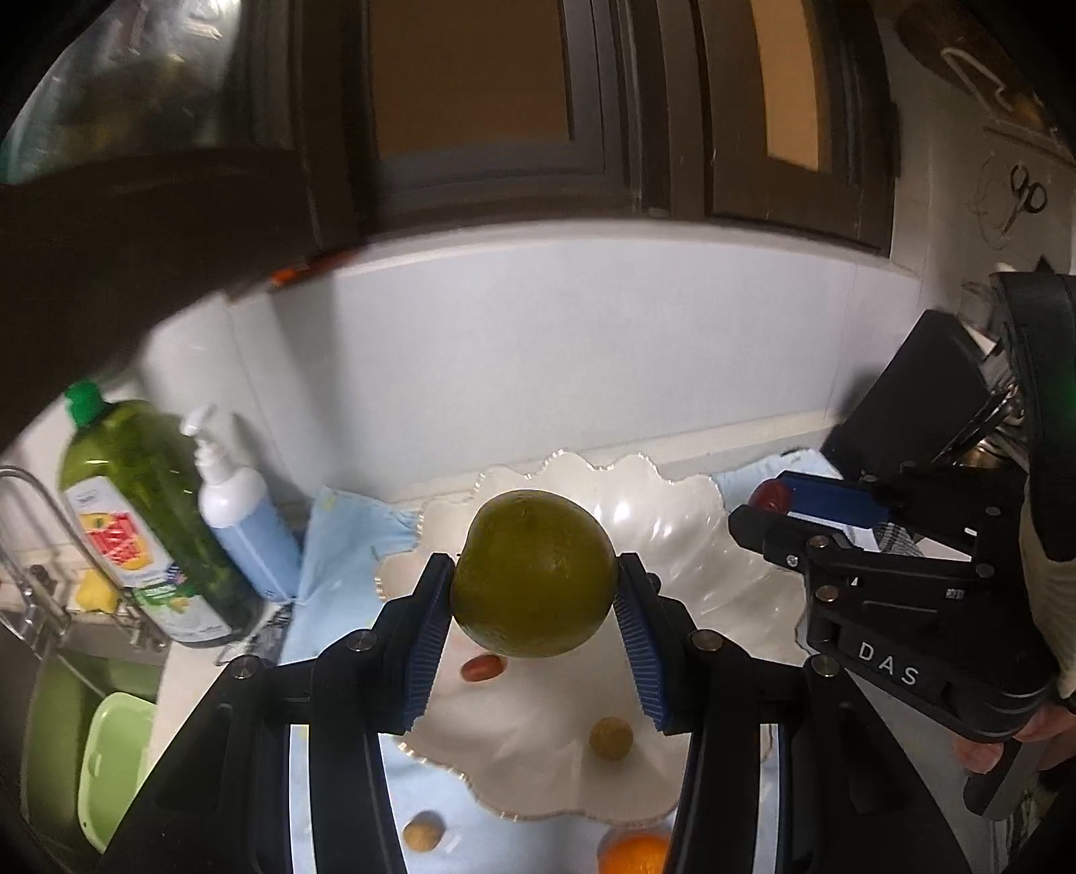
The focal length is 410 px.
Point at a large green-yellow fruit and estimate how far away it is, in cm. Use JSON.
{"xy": [536, 571], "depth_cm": 9.3}
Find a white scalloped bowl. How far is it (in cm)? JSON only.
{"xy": [513, 733], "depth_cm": 21.8}
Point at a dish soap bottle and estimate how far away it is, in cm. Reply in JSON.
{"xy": [237, 508], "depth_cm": 24.7}
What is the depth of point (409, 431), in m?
0.32
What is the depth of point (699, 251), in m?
0.28
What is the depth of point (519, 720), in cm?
22.8
